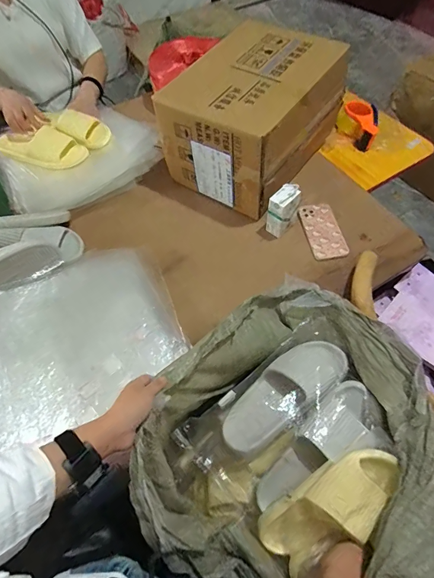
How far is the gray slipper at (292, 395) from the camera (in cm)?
66.1
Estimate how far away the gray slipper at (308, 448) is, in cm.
60.2
